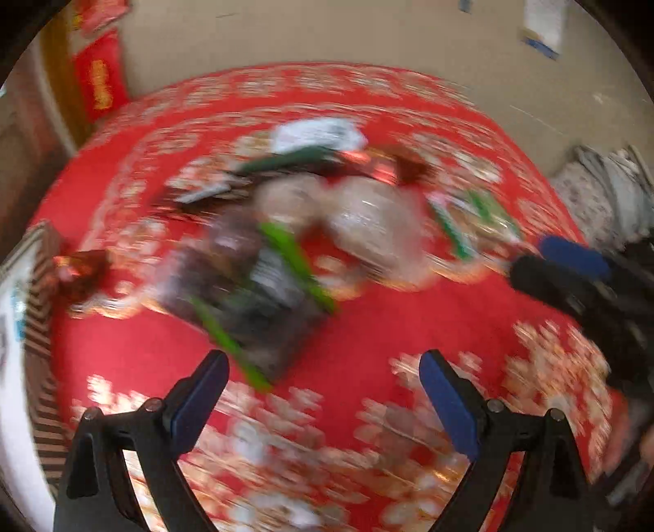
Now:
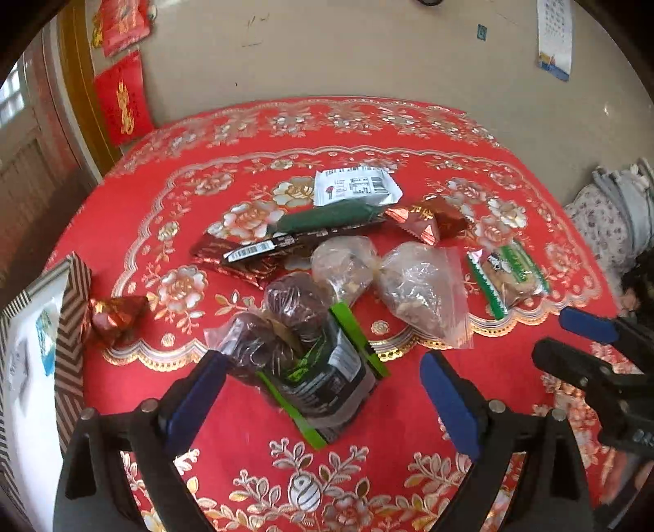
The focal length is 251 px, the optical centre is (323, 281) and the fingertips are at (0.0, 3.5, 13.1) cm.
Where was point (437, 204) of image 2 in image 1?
[401, 149]
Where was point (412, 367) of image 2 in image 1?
[365, 305]
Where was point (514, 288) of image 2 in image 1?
[483, 234]
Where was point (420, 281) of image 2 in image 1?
[372, 215]
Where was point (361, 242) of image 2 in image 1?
[313, 179]
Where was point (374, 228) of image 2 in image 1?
[332, 171]
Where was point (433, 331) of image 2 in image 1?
[385, 267]
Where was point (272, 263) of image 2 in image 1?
[226, 206]
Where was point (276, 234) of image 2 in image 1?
[230, 178]
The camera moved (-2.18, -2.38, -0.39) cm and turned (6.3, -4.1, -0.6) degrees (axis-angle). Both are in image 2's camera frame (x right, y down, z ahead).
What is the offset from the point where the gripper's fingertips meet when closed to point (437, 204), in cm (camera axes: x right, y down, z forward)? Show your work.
Same point in image 1: (401, 149)
Lens distortion: too large to triangulate
Depth by eye ~ 19.7 cm
Right of the camera ~ 10.1 cm
Down from the camera ~ -6.8 cm
From the fingertips = (right, down, depth) - fingertips = (10.1, -6.8, 19.7) - (0.0, 3.5, 13.1) = (10.1, -10.3, 6.6) cm
Would closing now pinch that exact spot? no
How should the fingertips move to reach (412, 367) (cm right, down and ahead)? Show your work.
Same point in image 1: (365, 305)
Lens distortion: too large to triangulate
Depth by eye ~ 14.7 cm
Right of the camera ~ 5.7 cm
Down from the camera ~ 5.4 cm
From the fingertips = (right, down, depth) - fingertips = (5.7, 5.4, 14.7) - (0.0, 3.5, 13.1) = (5.7, 1.9, 1.6) cm
Would closing now pinch that exact spot? no
